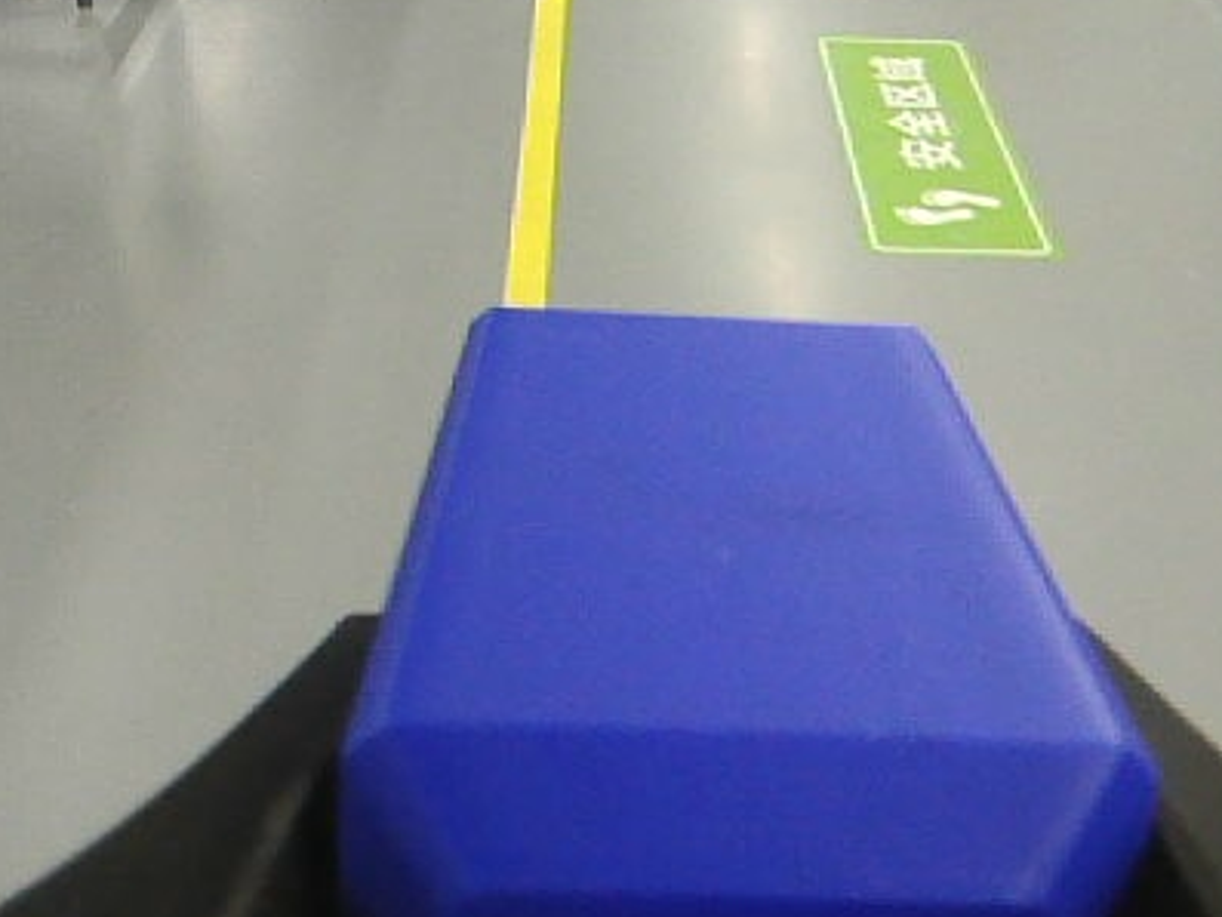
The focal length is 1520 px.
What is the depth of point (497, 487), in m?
0.113
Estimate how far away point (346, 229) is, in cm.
213.6
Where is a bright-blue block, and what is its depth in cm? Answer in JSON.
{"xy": [752, 767], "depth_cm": 8.7}
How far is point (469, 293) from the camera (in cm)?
201.5
